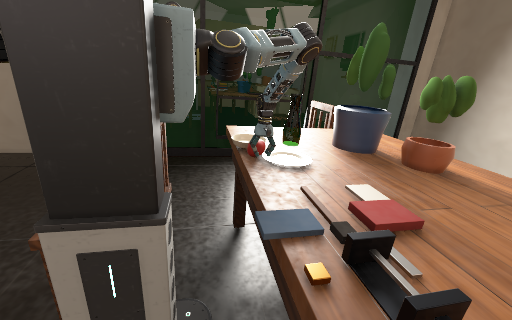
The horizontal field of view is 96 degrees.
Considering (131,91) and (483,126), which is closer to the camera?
(131,91)

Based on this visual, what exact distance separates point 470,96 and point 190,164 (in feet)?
9.175

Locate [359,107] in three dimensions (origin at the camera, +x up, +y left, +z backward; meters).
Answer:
(0.339, -0.669, -1.502)

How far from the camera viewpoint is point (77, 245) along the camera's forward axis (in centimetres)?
42.7

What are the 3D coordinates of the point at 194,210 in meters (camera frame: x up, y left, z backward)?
(-0.455, 0.554, -2.092)

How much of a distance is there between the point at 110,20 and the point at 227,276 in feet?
4.721

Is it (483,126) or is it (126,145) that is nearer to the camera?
(126,145)

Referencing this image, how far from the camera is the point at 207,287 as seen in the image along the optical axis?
1.354m

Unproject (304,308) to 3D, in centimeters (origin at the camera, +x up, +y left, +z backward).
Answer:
(-27.3, -8.9, -42.7)

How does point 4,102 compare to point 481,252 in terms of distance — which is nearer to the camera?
point 481,252

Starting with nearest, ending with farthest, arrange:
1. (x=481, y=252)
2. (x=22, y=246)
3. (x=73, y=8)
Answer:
(x=73, y=8)
(x=481, y=252)
(x=22, y=246)

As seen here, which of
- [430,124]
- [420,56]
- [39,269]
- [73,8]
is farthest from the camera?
[430,124]

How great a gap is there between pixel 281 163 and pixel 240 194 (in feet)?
2.785

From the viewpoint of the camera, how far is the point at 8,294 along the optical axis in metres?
1.221

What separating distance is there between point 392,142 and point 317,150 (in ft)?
2.341

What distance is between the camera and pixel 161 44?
454mm

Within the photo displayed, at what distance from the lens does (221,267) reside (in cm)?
150.2

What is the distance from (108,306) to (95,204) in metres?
0.234

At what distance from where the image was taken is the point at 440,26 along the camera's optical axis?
12.099 ft

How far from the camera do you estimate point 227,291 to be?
134.0 cm

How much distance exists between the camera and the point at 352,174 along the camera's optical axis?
100.7 cm

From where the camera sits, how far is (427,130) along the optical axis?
13.054 ft

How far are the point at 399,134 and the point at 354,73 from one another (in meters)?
3.514
